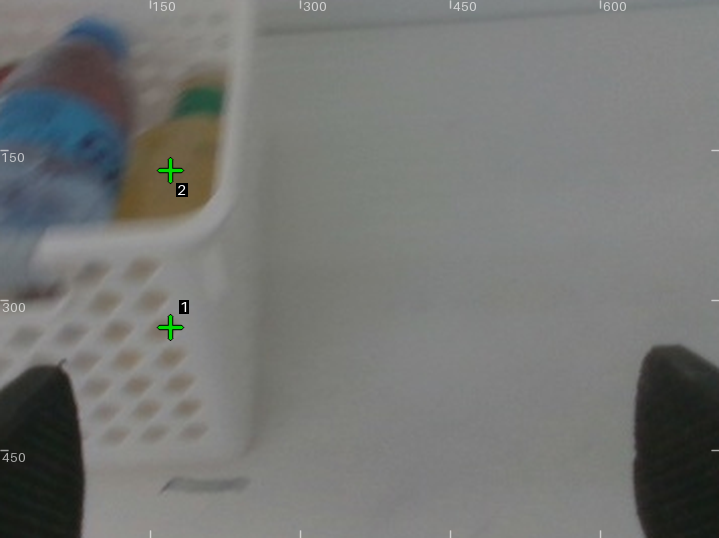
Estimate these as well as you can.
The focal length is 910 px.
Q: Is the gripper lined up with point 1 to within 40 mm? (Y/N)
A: N
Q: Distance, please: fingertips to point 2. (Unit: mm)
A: Approx. 309 mm
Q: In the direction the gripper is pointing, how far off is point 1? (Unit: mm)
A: Approx. 168 mm
